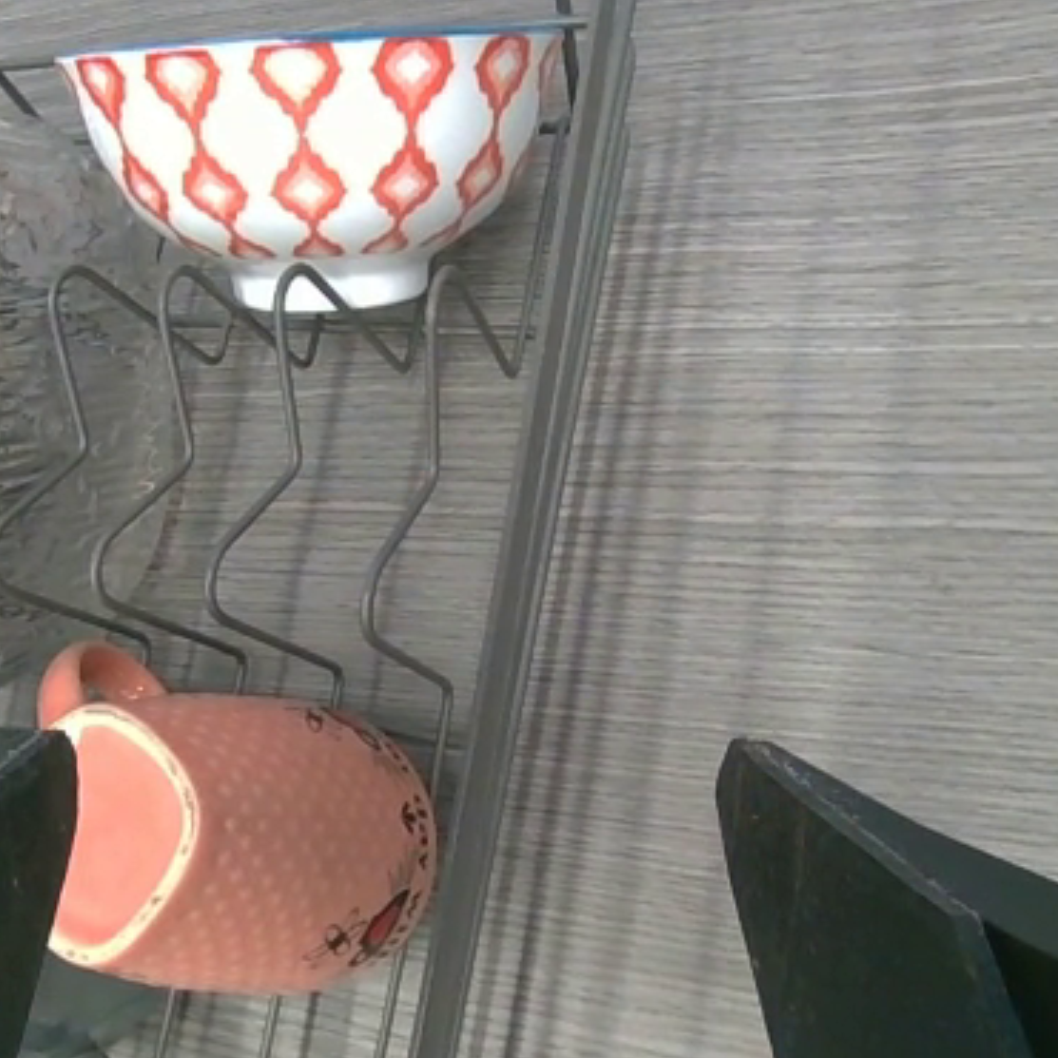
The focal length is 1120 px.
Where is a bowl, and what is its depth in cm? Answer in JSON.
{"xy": [340, 152], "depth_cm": 22.4}
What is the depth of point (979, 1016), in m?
0.08
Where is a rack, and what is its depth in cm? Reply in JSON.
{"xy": [201, 329], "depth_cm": 35.2}
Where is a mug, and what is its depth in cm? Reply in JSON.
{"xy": [252, 851], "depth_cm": 20.4}
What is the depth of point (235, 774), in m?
0.21
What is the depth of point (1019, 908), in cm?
8.6
